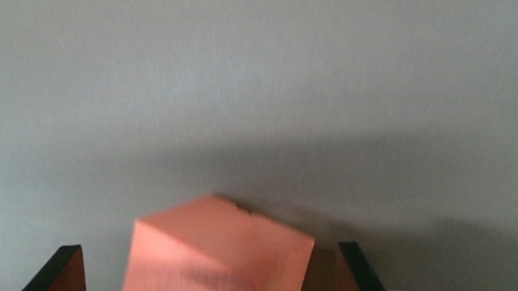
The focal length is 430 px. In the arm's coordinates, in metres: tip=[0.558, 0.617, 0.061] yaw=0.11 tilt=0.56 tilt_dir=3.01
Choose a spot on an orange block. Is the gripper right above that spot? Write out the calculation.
Orange block: pixel (216, 283)
Spot straight below the gripper: (211, 252)
Gap right in the image ≈ 0.006 m
Gap up in the image ≈ -0.009 m
Image right, in the arm's axes = (cos(yaw), sin(yaw)) = (cos(0.11), sin(0.11)) = (0.994, 0.110)
Image up, in the arm's axes = (-sin(yaw), cos(yaw)) = (-0.110, 0.994)
Move = gap right · image right + gap up · image up = 0.006 · (0.994, 0.110) + (-0.009) · (-0.110, 0.994) = (0.007, -0.008) m
Target = tip + move = (0.558, 0.617) + (0.007, -0.008) = (0.565, 0.609) m
Length of the move = √(0.007² + (-0.008)²) = 0.011 m
Lined up (within 0.02 m)? 0.011 < 0.02, so yes
